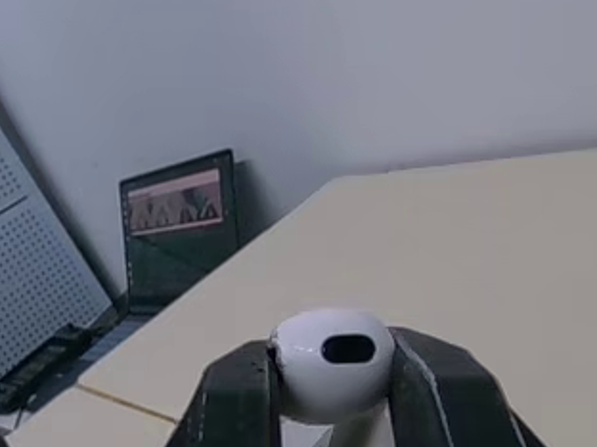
### How far is the spot at pixel (22, 176) located from the spot at pixel (203, 157) (millimetres)? No need to be exact.
around 431 mm

### How far does the camera sit from the spot at pixel (255, 161) (millimetres)? No need to be exact.
around 945 mm

### How far does the camera sit from the spot at pixel (353, 155) (millimetres)? No need to be exact.
around 850 mm

### what is distance of the spot at pixel (144, 392) to the camera
[millimetres] No need to be exact.
around 609 mm

### Would you say the spot at pixel (297, 352) or the spot at pixel (44, 226) is farther from the camera?
the spot at pixel (44, 226)

### Tell me the distance between the spot at pixel (353, 155) and the spot at pixel (297, 352). [millimetres] No need to be exact.
around 763 mm

### depth of the spot at pixel (22, 176)
[millimetres] No need to be exact.
around 1245 mm

### Estimate depth: the spot at pixel (203, 157). [millimetres] No need to be exact.
around 978 mm

